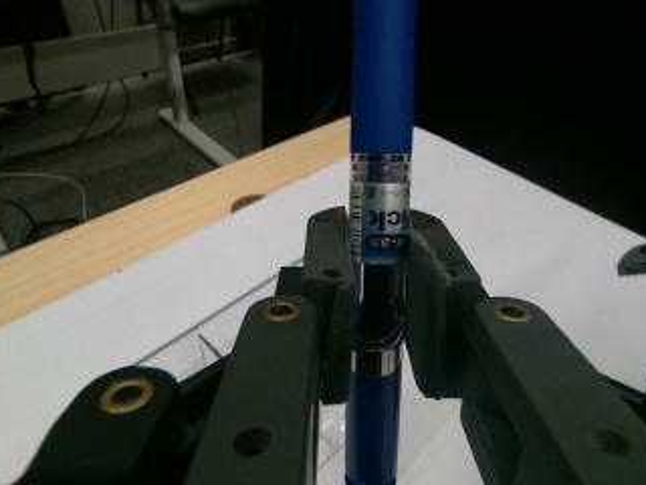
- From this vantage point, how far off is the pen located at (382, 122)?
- about 97 mm
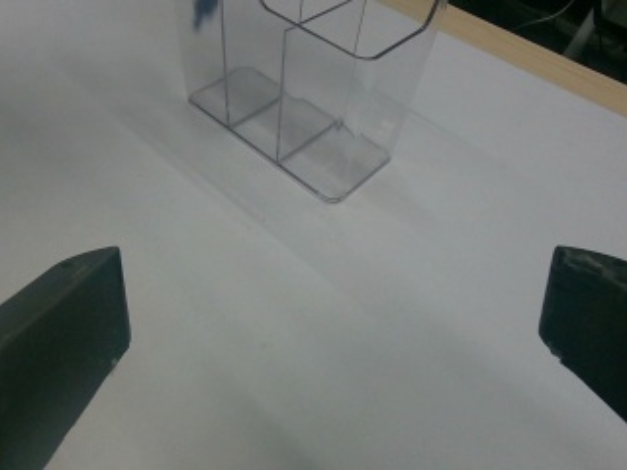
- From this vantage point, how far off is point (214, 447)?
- about 154 mm
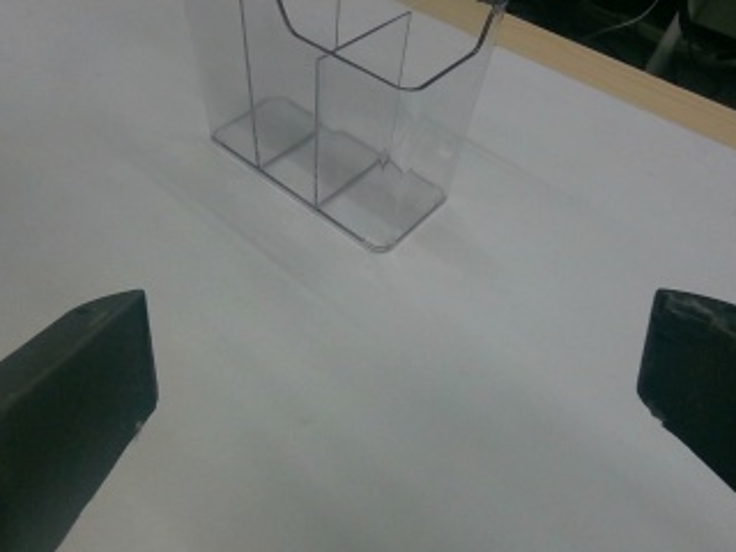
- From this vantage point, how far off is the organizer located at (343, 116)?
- about 193 mm
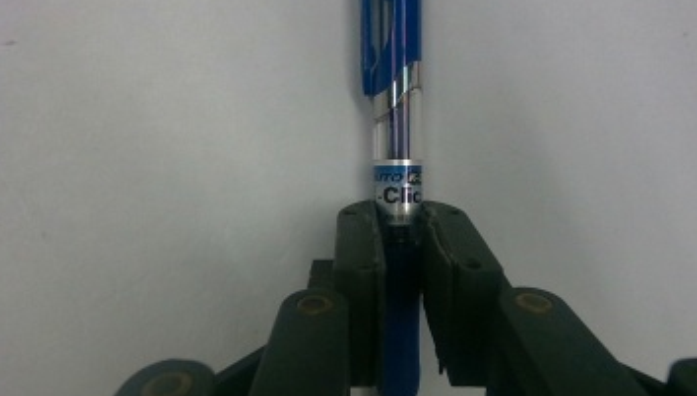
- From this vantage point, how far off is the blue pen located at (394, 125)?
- about 85 mm
